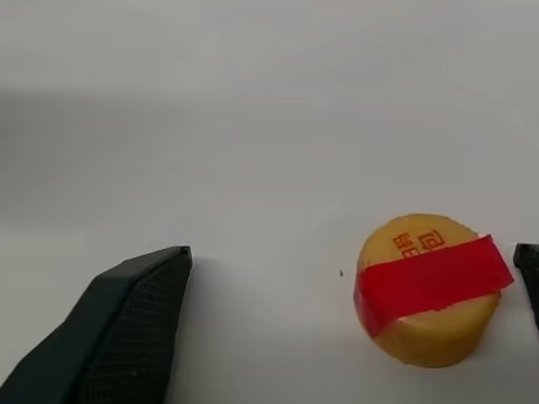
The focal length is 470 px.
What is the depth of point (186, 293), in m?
0.105
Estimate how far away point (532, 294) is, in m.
0.093
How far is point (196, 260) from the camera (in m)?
0.110
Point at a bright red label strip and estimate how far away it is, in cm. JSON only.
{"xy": [437, 279], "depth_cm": 9.0}
